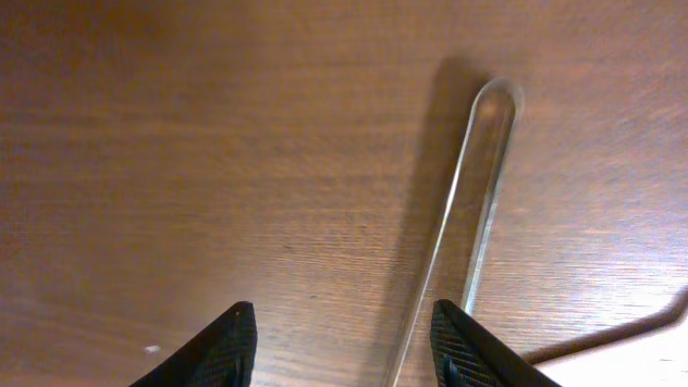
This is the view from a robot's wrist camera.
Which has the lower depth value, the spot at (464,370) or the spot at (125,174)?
the spot at (464,370)

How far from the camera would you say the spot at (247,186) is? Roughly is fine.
20 cm

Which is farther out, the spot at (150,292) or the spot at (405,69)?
the spot at (150,292)

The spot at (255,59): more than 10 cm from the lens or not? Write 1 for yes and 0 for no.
1

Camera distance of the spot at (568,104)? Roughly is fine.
17 cm

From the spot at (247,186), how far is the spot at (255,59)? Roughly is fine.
7 cm

